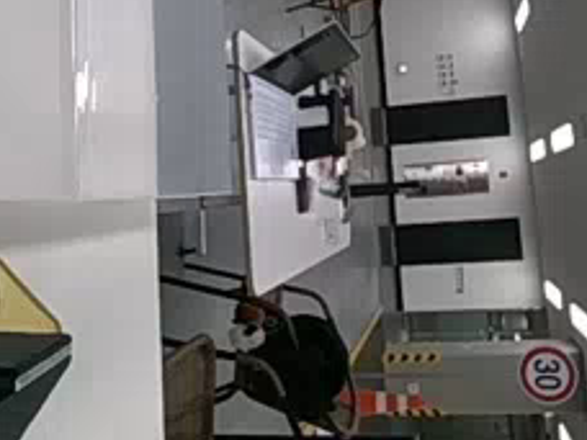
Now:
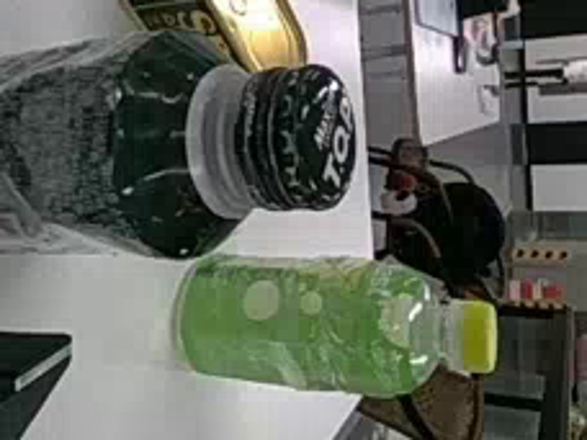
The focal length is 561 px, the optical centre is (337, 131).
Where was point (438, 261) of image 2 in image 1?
[283, 399]
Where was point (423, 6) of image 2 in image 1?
[260, 161]
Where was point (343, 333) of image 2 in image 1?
out of view
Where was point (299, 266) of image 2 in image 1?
out of view
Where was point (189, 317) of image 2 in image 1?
out of view
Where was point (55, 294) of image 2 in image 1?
out of view
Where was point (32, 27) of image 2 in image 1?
out of view
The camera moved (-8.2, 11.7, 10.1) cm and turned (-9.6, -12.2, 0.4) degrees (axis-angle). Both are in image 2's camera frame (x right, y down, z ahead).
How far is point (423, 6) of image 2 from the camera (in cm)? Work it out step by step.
Match in image 1: (260, 161)
Lens distortion: small
Corrected for the turn = (260, 161) rotated by (9.6, 12.2, -0.4) degrees = (380, 67)
Parallax in y = 67 − 6 = 61 px
Pixels from centre = 67 − 131 = -64 px
Depth = (focal length × move down − pixels from centre × move ahead) ÷ parallax = (561 × 11.7 − (-64) × 10.1) ÷ 61 = (6563.7 − (-646.4)) ÷ 61 = 7210.1 ÷ 61 = 118.2 cm
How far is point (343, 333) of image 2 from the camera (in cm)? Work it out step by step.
Match in image 1: out of view, so can't triangulate
Estimated depth ≈ 24.2 cm
